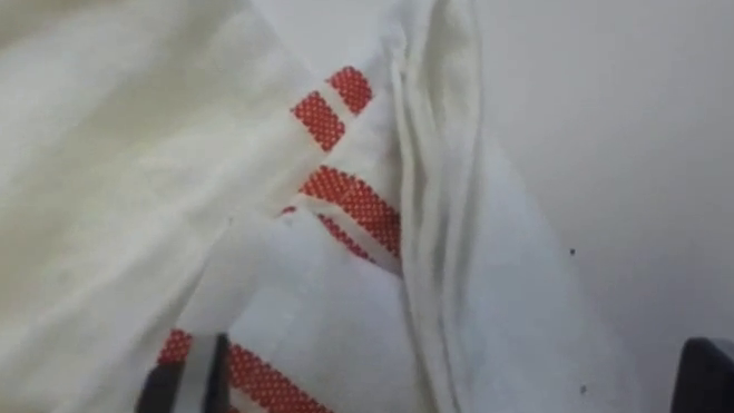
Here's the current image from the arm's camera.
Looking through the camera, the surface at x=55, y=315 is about 8.5in away.
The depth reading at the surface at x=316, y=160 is 9.2in.
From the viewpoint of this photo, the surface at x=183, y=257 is 8.8in away.
